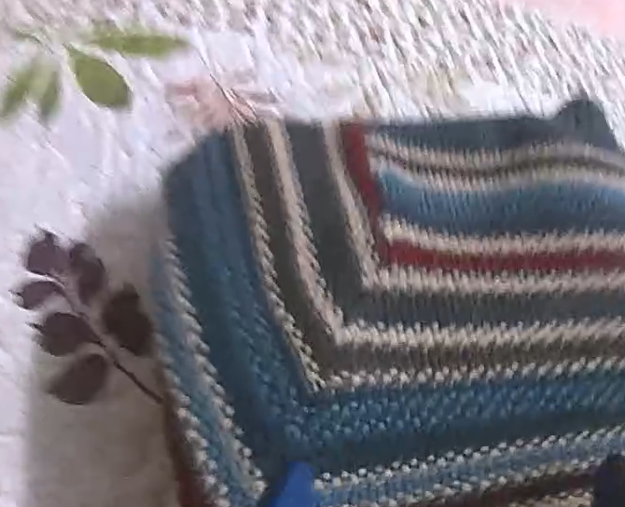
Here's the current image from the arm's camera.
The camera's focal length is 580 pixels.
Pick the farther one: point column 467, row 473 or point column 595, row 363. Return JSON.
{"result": "point column 595, row 363"}
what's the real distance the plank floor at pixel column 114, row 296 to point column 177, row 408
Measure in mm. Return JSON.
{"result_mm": null}
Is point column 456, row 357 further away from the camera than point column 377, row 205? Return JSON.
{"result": false}
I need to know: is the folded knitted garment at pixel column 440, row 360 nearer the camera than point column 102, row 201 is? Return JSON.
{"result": true}
